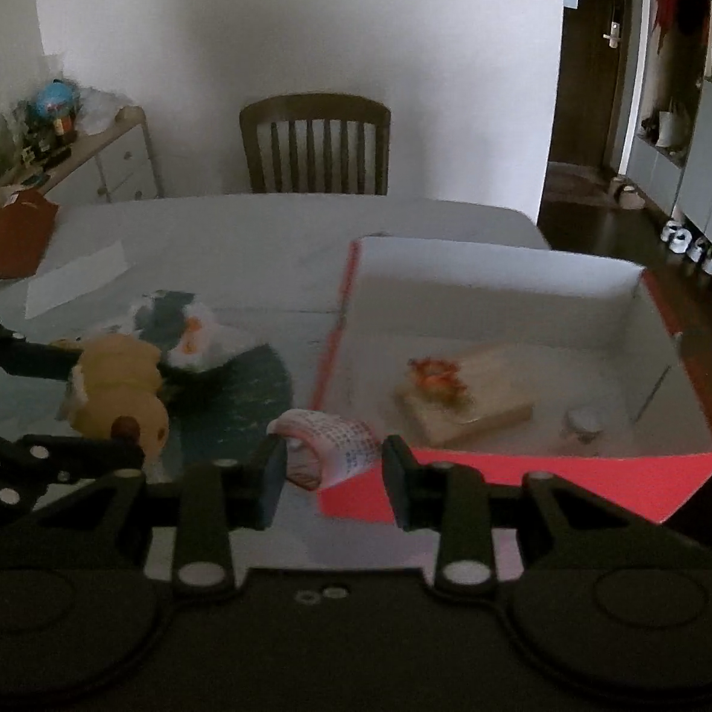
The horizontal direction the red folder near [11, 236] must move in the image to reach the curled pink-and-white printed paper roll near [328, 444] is right.
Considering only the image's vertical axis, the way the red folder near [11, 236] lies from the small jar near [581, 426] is up.
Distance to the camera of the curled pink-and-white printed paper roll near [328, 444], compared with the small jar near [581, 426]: closer.
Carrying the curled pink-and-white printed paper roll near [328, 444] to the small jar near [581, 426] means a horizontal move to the right in the frame.
